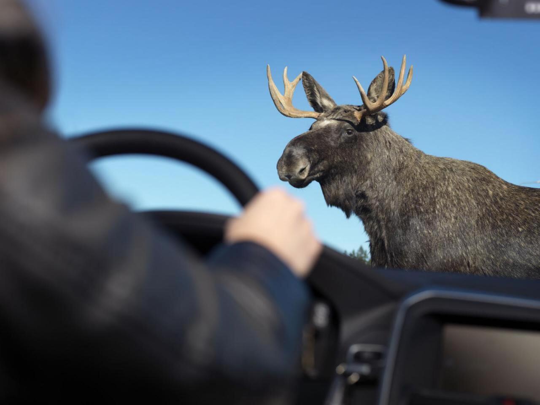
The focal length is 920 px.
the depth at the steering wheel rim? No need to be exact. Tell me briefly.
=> About 1.3 m.
